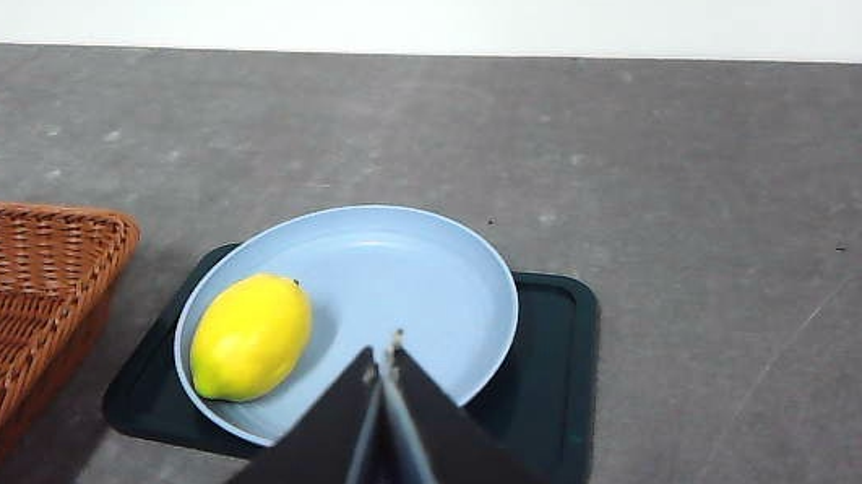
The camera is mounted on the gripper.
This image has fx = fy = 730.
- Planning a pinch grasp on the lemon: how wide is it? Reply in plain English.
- Approximately 0.058 m.
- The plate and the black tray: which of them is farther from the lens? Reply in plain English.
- The plate.
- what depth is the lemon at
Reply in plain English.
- I'd estimate 0.382 m.
